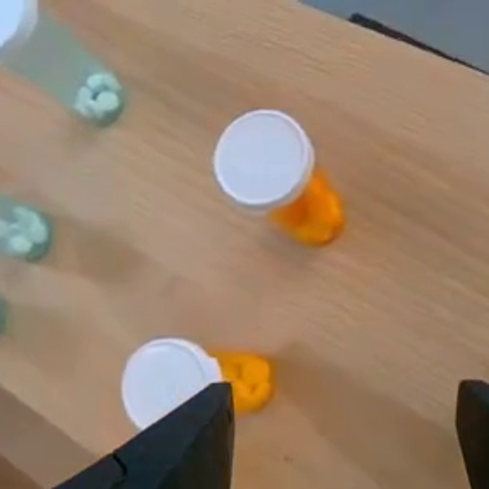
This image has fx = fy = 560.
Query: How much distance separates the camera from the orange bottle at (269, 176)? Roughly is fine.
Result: 14 cm
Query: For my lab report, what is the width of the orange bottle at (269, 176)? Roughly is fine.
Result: 2 cm
